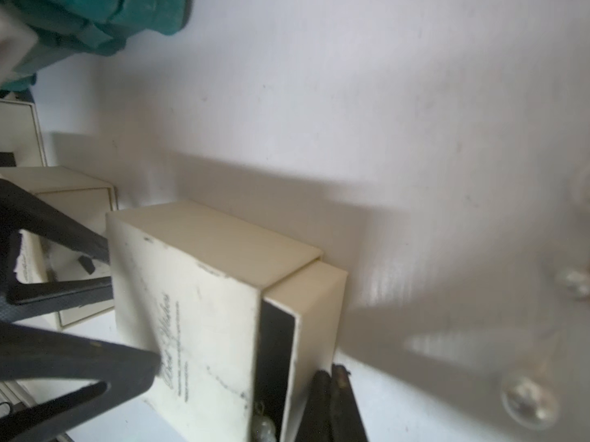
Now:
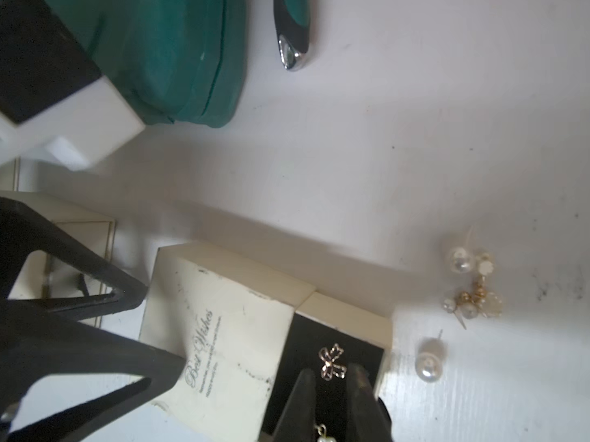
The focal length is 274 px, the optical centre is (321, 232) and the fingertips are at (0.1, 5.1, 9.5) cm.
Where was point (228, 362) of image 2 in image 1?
[197, 363]
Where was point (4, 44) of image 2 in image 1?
out of view
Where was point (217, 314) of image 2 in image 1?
[174, 299]
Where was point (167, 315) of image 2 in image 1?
[132, 298]
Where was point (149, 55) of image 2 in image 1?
out of view
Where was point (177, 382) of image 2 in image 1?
[155, 380]
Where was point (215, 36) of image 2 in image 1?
out of view
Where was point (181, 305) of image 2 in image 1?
[139, 286]
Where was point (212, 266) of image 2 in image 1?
[166, 232]
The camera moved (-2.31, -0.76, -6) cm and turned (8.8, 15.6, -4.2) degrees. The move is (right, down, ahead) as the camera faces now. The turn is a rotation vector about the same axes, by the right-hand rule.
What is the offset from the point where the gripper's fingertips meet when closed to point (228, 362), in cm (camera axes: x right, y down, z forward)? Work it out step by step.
Same point in image 1: (197, 363)
Lens distortion: small
With the camera's turn undone = (197, 363) rotated by (-8.8, -15.6, 4.2) degrees = (56, 439)
Shift in x = 56 − 228 = -172 px
Pixels from centre = 56 − 321 = -265 px
Depth = (focal length × move right − pixels from centre × move ahead) / shift = (274 × (-2.31) − (-265) × (-6)) / (-172) = (-632.94 − 1590) / (-172) = -2222.94 / (-172) = 12.9 cm
Right of the camera ≈ -4.4 cm
Down from the camera ≈ 5.7 cm
Offset = (right, down, depth) − fingertips = (-4.4, 5.7, 12.9) − (0.1, 5.1, 9.5) = (-4.5, 0.6, 3.4) cm
Between the fingers? no
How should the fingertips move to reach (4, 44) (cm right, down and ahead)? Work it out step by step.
Same point in image 1: out of view, so can't triangulate
Estimated depth ≈ 8.4 cm
Right of the camera ≈ -9.8 cm
Down from the camera ≈ -5.4 cm
Offset = (right, down, depth) − fingertips = (-9.8, -5.4, 8.4) − (0.1, 5.1, 9.5) = (-9.9, -10.5, -1.1) cm
Between the fingers? no
